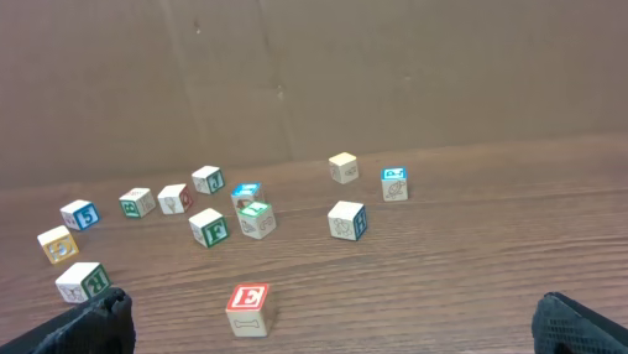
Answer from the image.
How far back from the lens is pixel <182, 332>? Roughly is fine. 36 cm
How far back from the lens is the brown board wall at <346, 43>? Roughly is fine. 56 cm
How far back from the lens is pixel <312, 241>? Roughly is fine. 45 cm
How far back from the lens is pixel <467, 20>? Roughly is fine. 51 cm
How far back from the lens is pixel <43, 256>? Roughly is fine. 52 cm
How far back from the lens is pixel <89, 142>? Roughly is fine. 71 cm
